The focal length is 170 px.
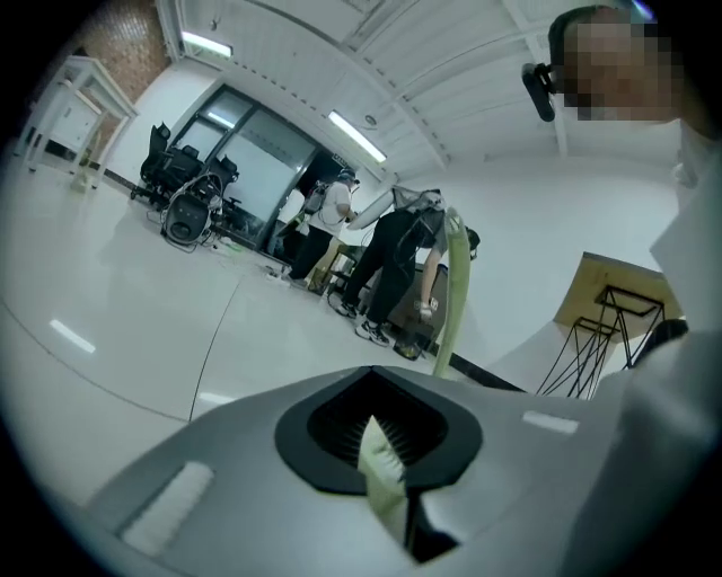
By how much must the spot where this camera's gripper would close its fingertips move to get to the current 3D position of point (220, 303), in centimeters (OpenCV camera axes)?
(-52.6, 0.9, 39.5)

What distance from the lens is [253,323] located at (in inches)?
20.47

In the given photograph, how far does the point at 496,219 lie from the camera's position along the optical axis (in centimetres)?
152.1

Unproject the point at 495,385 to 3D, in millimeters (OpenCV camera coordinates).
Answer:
(1054, 802, 1053)

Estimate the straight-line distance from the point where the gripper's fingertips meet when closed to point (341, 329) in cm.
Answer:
92.6

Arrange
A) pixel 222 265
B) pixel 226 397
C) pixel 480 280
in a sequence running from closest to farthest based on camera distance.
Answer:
1. pixel 226 397
2. pixel 222 265
3. pixel 480 280

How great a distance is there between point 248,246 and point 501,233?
373.4cm

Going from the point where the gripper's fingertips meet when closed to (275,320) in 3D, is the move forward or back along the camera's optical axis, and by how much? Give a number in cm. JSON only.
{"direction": "forward", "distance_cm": 53.5}

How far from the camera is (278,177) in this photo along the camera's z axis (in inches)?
105.87

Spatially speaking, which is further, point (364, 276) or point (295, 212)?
point (295, 212)

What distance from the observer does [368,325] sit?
3.489 ft

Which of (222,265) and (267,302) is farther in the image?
(222,265)

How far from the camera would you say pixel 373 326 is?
1.068m

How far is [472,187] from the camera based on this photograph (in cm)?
188.6

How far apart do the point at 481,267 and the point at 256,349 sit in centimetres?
187.4

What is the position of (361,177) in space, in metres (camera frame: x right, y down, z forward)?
(-0.067, -2.366, 3.315)

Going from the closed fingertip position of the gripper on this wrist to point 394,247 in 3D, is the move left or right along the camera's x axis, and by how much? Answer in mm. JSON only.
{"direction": "right", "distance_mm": 197}

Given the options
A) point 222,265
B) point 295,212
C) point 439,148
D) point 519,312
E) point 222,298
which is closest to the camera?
point 222,298

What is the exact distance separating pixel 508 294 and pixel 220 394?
6.019 ft

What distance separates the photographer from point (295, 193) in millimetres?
2889

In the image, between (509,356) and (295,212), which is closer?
(509,356)

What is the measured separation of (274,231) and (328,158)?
1908 millimetres

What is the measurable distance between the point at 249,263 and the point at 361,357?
1.476 metres

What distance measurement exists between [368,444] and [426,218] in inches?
46.54

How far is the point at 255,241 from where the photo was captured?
2.767 meters

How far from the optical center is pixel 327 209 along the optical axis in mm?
1705

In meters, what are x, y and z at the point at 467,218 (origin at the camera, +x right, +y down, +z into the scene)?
(1.254, -0.838, 1.812)
